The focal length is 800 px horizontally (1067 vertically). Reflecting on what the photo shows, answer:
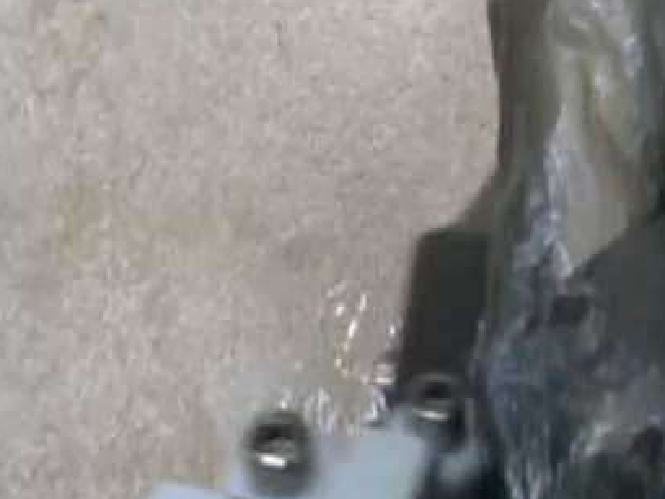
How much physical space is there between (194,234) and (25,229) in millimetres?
68

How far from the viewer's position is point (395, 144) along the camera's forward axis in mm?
359

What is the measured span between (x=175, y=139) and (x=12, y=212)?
0.222 feet

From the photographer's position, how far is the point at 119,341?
1.111ft

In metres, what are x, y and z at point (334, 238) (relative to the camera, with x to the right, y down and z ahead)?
(0.003, -0.003, 0.349)

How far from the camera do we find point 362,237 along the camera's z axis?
348 millimetres

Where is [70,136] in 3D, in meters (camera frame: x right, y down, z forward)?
(-0.109, -0.036, 0.368)

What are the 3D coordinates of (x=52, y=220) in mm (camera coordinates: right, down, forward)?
(-112, -9, 356)

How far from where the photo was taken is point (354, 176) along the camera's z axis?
0.36 m

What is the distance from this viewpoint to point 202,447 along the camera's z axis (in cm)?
32.5

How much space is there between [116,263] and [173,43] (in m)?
0.08

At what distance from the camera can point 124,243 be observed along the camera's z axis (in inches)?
13.82

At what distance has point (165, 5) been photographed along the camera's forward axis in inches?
15.21

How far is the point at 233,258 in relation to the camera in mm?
348

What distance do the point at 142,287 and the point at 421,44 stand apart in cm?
14.6

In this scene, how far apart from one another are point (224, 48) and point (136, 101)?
0.138 ft

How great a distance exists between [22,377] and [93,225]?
0.05 meters

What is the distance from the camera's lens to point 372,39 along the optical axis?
37.5 cm
